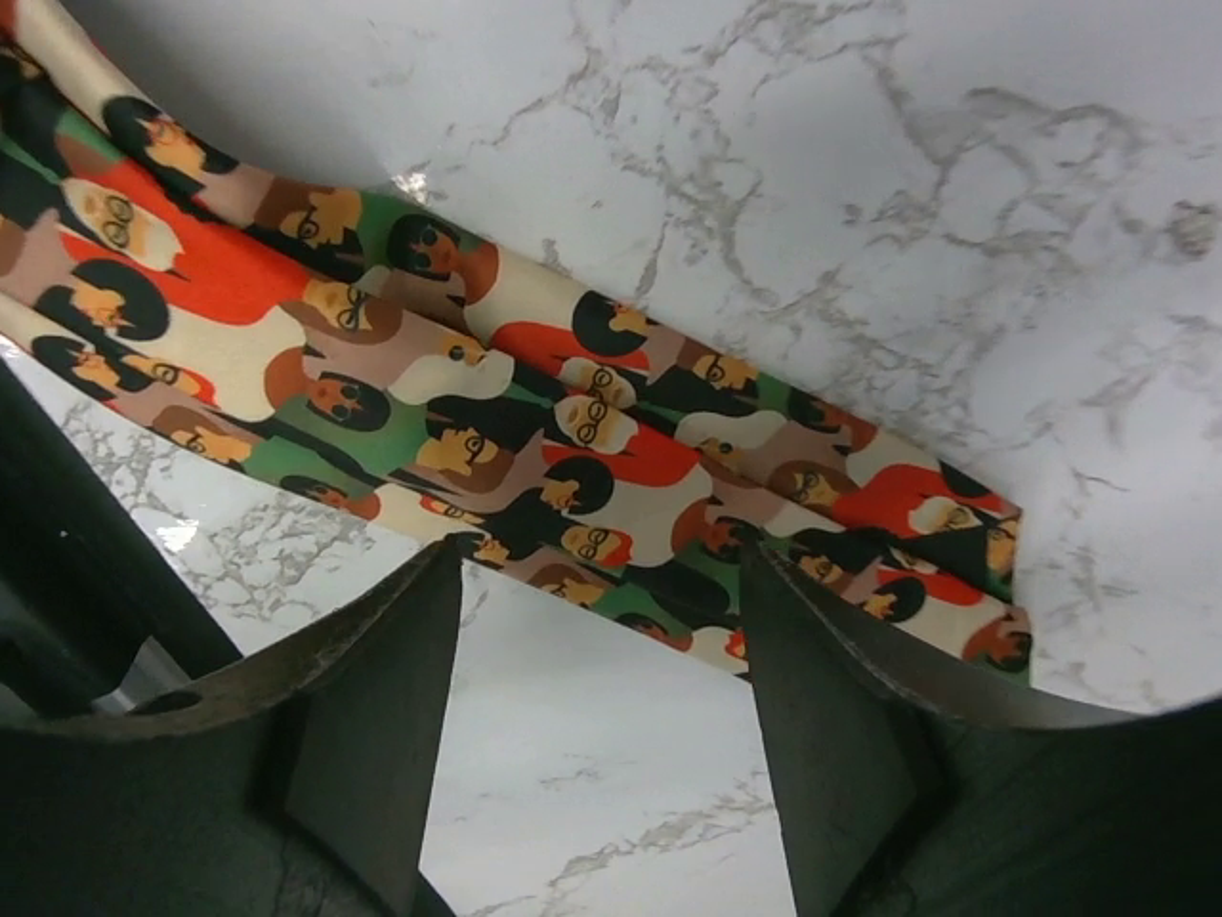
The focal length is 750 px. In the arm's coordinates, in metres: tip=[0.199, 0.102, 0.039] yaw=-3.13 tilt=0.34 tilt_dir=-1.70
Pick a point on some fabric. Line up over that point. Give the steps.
Fabric: pixel (337, 344)
Spot straight below the gripper: (595, 522)
Error right in the image ≈ -0.048 m
Error up in the image ≈ 0.043 m
Image right, in the arm's axes = (cos(yaw), sin(yaw)) = (cos(-3.13), sin(-3.13)) = (-1.000, -0.012)
Image up, in the arm's axes = (-sin(yaw), cos(yaw)) = (0.012, -1.000)
Move = error right · image right + error up · image up = -0.048 · (-1.000, -0.012) + 0.043 · (0.012, -1.000) = (0.049, -0.042) m
Target = tip + move = (0.199, 0.102) + (0.049, -0.042) = (0.248, 0.060) m
Length of the move = √(0.049² + (-0.042)²) = 0.065 m
Lined up before moving (within 0.02 m)? 0.065 ≥ 0.02, so no
